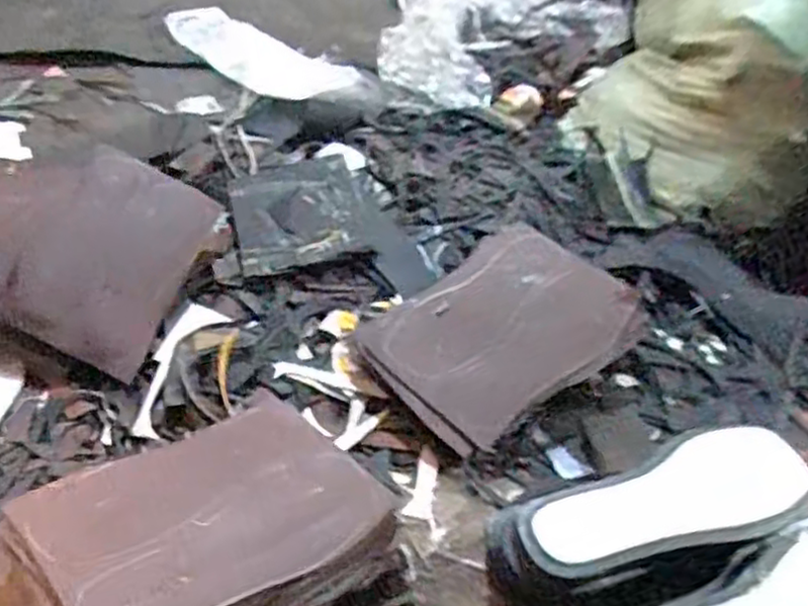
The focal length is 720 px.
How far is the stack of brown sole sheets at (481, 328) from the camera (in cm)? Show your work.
Opposite edges: (405, 405), (598, 267)
True size ≈ 25.6 cm
Apparent size = √((598 - 405)² + (405 - 267)²) = 237 px
Depth = focal length × true size / apparent size = 720 × 25.6 / 237 = 77.8 cm
